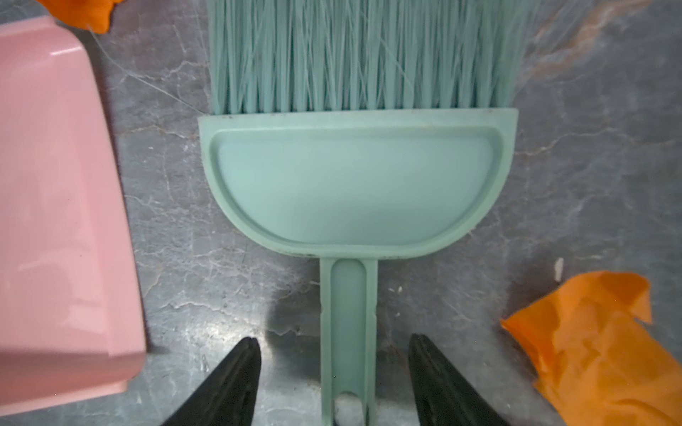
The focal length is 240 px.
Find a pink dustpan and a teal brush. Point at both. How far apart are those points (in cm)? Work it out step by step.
Pink dustpan: pixel (55, 221), depth ≈ 11.2 cm
Teal brush: pixel (354, 185), depth ≈ 9.3 cm
Offset in the image plane ≈ 14.0 cm
Depth offset = 11.2 - 9.3 = 1.9 cm
Total distance = √(offset in the image plane² + depth offset²) = √(14.0² + 1.9²) = 14.1 cm
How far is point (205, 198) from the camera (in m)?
0.106
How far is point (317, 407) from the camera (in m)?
0.103
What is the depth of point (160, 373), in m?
0.110
